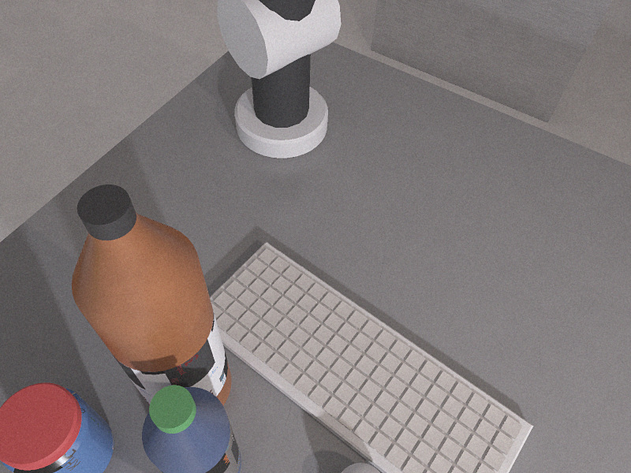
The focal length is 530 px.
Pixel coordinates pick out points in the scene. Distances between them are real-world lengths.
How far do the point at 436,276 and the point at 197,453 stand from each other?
1.205 ft

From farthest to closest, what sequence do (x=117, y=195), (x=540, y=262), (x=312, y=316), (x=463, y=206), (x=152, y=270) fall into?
(x=463, y=206) > (x=540, y=262) > (x=312, y=316) > (x=152, y=270) > (x=117, y=195)

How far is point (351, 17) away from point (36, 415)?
6.373 ft

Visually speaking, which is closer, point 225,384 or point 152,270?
point 152,270

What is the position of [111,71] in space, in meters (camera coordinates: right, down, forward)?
(-0.705, -0.571, 1.847)

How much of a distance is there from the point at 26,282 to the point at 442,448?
501mm

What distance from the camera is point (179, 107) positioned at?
31.76 inches

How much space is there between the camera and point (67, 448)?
0.437 metres

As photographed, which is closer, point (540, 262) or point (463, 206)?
point (540, 262)

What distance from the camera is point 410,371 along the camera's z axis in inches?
22.29

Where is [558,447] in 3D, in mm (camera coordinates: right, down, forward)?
(248, 215, 544)

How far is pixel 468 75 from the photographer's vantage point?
1.802 metres

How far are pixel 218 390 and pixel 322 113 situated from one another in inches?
16.37

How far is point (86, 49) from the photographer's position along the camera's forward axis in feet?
6.267

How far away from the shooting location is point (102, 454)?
1.628ft

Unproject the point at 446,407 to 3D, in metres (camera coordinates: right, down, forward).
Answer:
(0.134, 0.175, 0.546)

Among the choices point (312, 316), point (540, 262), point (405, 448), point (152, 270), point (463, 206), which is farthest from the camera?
point (463, 206)

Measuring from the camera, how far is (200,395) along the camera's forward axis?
0.415m

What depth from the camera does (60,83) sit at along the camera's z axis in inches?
71.06

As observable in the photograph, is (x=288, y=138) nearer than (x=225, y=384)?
No

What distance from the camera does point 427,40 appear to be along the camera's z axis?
70.72 inches

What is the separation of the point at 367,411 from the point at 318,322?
10.8 centimetres

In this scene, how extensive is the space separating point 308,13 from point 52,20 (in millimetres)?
1789
